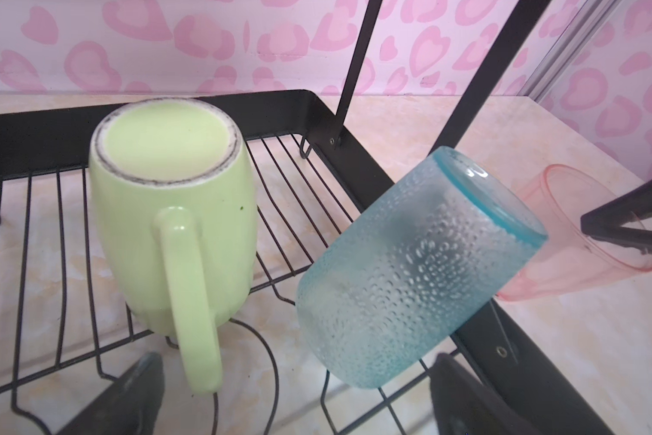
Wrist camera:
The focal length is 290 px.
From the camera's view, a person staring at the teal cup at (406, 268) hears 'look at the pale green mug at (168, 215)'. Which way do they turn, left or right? Left
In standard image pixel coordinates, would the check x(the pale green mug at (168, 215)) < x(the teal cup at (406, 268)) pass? Yes
